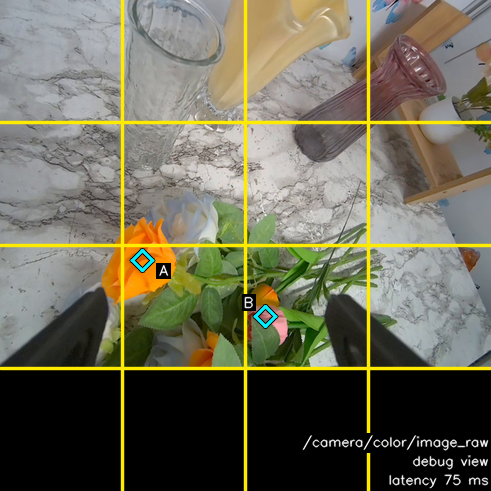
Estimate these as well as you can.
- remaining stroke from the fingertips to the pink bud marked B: 3.5 inches.
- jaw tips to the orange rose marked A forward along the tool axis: 3.0 inches.
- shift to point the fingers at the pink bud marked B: Right: 2.0 inches, down: 5.6 inches.
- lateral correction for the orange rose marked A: Left.
